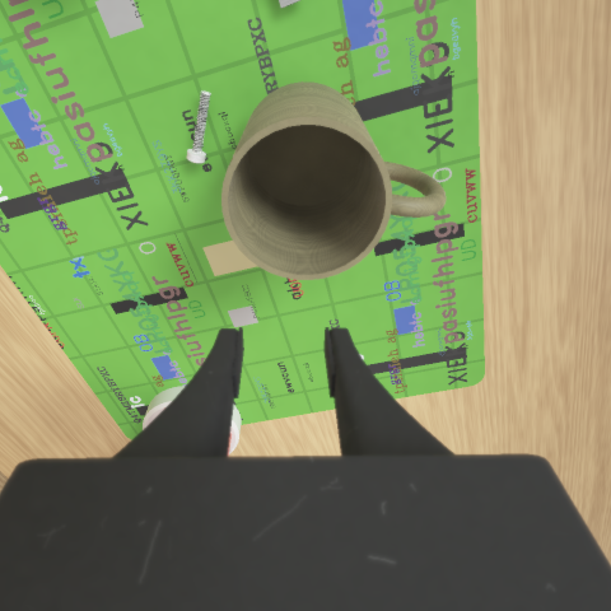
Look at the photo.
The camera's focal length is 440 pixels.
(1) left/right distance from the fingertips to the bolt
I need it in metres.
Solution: left: 0.050
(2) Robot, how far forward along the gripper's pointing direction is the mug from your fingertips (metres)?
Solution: 0.167
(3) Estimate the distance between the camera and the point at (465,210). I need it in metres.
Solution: 0.297
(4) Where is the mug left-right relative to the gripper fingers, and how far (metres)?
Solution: right: 0.021
